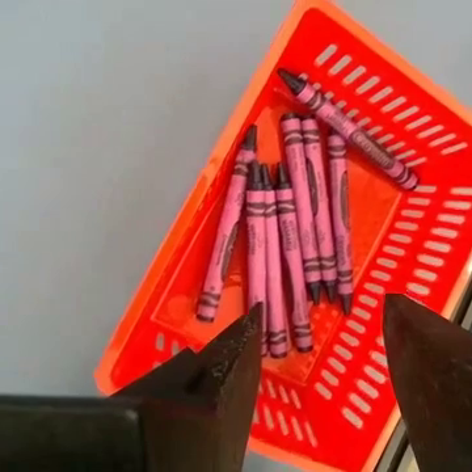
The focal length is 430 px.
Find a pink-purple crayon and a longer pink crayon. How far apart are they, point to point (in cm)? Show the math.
Pink-purple crayon: at (234, 203), depth ~ 18.7 cm
Longer pink crayon: at (310, 123), depth ~ 19.4 cm
Offset across the image ~ 5.0 cm
Depth offset = 19.4 - 18.7 = 0.7 cm
Distance = sqrt(offset across the image**2 + depth offset**2) = sqrt(5.0**2 + 0.7**2) = 5.0 cm
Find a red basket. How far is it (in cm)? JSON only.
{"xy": [327, 412], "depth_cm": 19.0}
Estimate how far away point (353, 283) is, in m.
0.210
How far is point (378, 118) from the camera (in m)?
0.188
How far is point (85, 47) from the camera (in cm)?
17.6
